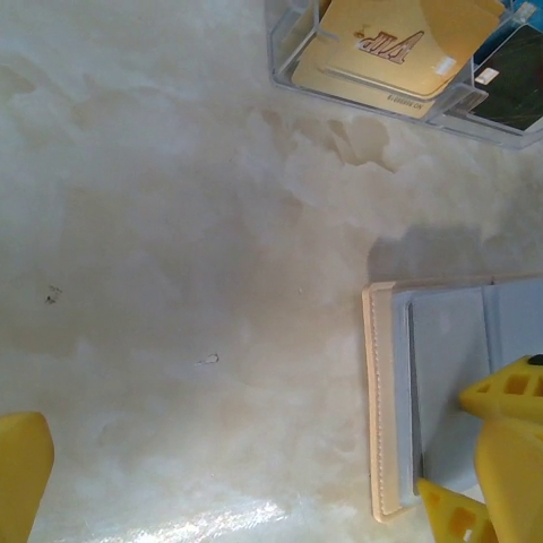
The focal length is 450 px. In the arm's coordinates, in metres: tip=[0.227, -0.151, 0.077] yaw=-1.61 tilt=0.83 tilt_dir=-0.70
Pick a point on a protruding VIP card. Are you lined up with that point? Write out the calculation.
Protruding VIP card: pixel (532, 72)
Spot straight below the gripper: (153, 404)
Offset right in the picture ≈ 0.184 m
Offset up in the picture ≈ 0.166 m
Picture right, in the arm's axes = (cos(yaw), sin(yaw)) = (cos(-1.61), sin(-1.61)) = (-0.039, -0.999)
Picture up, in the arm's axes = (-sin(yaw), cos(yaw)) = (0.999, -0.039)
Move = offset right · picture right + offset up · picture up = 0.184 · (-0.039, -0.999) + 0.166 · (0.999, -0.039) = (0.159, -0.190) m
Target = tip + move = (0.227, -0.151) + (0.159, -0.190) = (0.386, -0.341) m
Distance to move = √(0.159² + (-0.190)²) = 0.248 m
Lined up (within 0.02 m)? 0.248 ≥ 0.02, so no
